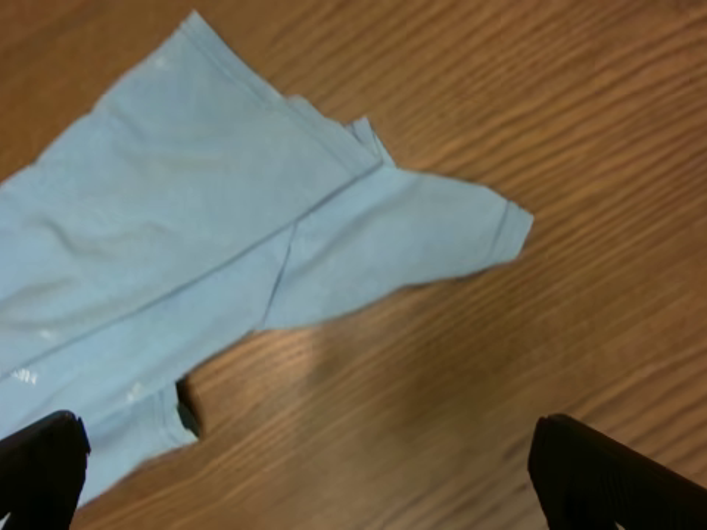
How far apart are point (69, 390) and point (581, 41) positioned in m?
0.375

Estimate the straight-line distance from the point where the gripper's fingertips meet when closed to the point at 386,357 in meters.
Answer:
0.190

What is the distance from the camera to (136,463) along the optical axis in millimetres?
283

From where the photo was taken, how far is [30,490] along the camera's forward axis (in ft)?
0.237

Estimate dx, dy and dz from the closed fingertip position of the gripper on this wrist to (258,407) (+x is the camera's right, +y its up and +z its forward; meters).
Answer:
(-0.048, -0.051, 0.188)

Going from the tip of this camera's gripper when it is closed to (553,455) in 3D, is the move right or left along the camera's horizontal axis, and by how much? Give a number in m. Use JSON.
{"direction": "right", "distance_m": 0.046}

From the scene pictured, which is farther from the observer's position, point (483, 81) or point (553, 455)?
point (483, 81)

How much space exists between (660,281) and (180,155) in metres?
0.288

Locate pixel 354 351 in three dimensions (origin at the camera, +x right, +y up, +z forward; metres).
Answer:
(0.000, -0.050, 0.282)

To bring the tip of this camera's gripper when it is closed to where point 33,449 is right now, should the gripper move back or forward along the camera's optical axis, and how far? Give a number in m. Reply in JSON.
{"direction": "back", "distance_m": 0.022}

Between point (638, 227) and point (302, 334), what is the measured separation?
19.8 cm

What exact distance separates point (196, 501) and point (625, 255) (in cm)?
28.6

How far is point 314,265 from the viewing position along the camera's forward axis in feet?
0.937

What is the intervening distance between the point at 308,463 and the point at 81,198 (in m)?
0.220

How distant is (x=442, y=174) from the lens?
28.5 centimetres

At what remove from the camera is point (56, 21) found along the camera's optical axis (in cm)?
30.2

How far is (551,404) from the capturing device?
0.905 ft

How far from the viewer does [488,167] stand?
285mm

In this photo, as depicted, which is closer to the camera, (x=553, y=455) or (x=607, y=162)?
(x=553, y=455)

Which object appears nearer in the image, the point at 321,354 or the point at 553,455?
the point at 553,455

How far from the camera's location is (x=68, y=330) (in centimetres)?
29.0

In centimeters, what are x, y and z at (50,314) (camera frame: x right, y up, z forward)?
(-19.6, -3.2, 29.1)

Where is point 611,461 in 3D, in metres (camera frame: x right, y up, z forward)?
(0.039, -0.030, 0.076)

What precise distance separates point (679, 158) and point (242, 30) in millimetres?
266

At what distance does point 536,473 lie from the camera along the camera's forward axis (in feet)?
0.323
